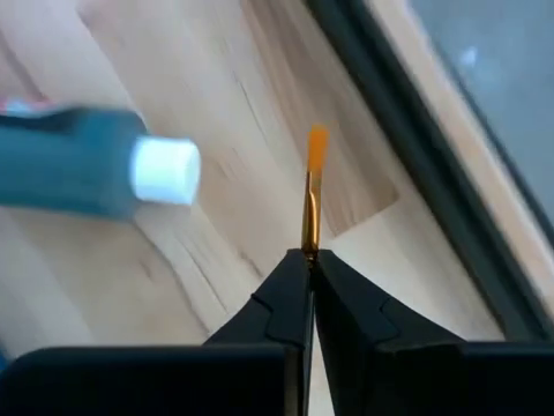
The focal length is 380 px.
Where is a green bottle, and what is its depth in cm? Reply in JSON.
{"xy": [10, 151], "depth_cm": 14.9}
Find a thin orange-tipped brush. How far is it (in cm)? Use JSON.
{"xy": [308, 247], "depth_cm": 10.6}
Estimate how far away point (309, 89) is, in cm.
18.7
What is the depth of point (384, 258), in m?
0.19
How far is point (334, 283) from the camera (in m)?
0.08
